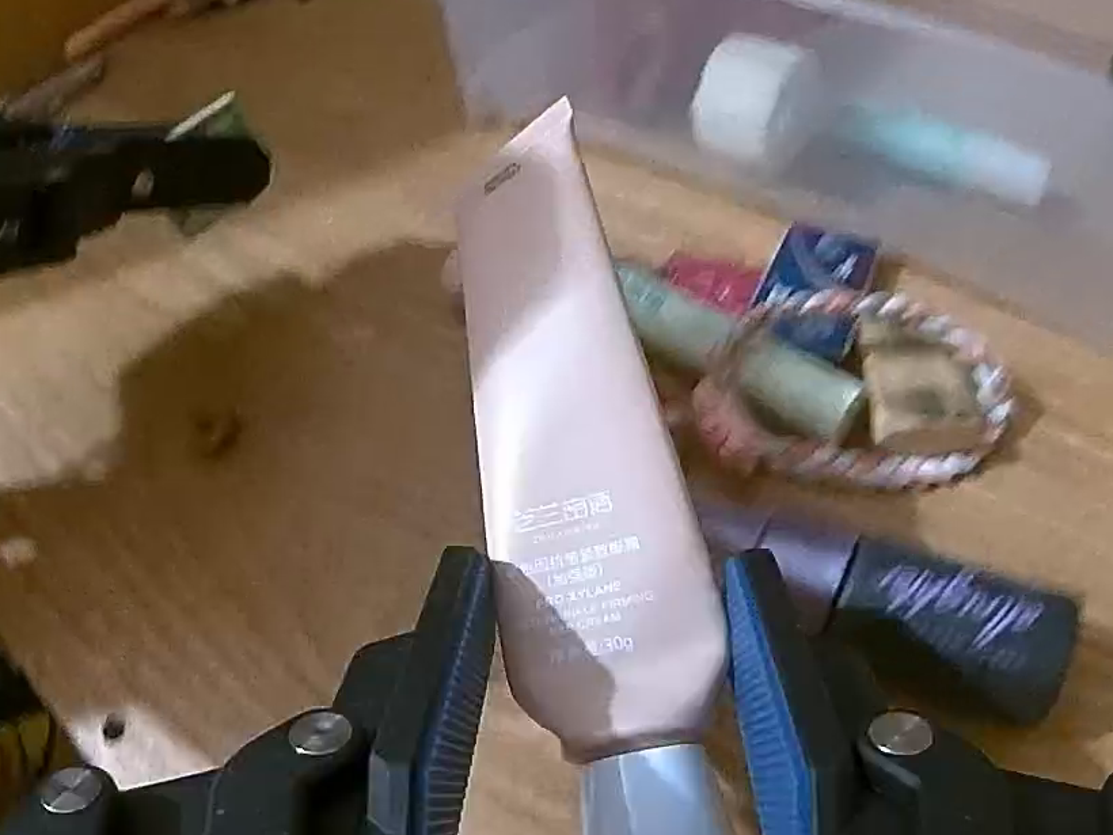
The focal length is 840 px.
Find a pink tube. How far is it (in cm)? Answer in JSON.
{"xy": [611, 617], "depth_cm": 11.0}
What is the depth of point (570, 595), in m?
0.113
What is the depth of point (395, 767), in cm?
7.1
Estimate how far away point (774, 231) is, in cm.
23.9
